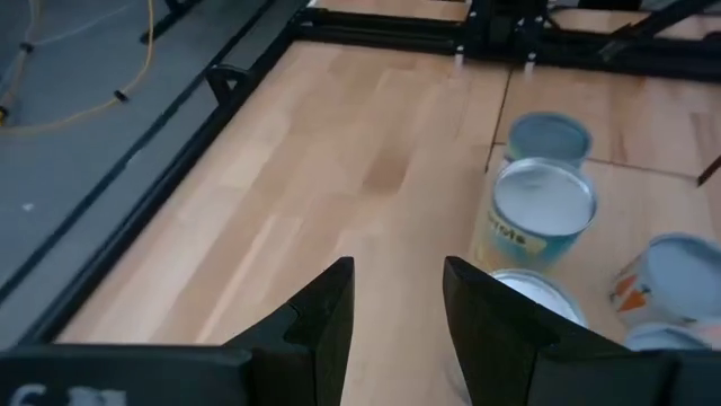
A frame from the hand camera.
Q: Measuring the gap starting at the soup can at <542, 212> and ending at the gripper, which direction would the ruler point, from the camera's view, right or left?
A: left
Q: When listing objects in order starting from the image's left edge, does the soup can at <542, 212> come before or after the gripper?
A: after
